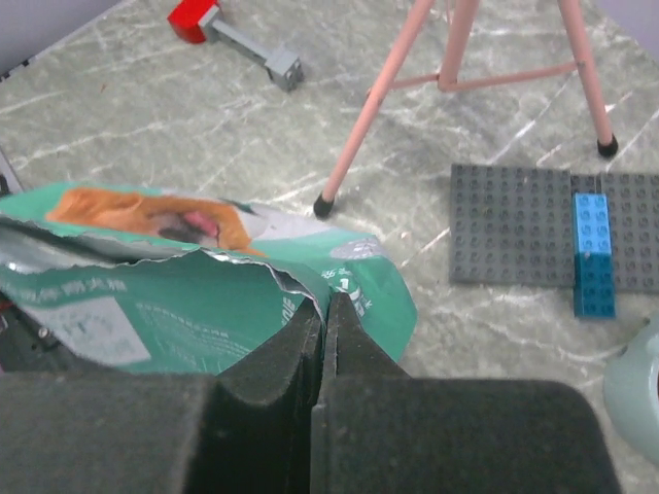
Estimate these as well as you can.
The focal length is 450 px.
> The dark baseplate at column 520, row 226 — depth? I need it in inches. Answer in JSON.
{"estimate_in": 18}
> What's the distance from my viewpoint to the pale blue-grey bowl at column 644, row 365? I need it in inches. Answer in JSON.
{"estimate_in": 16}
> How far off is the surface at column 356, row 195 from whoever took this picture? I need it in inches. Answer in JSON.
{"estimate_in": 20}
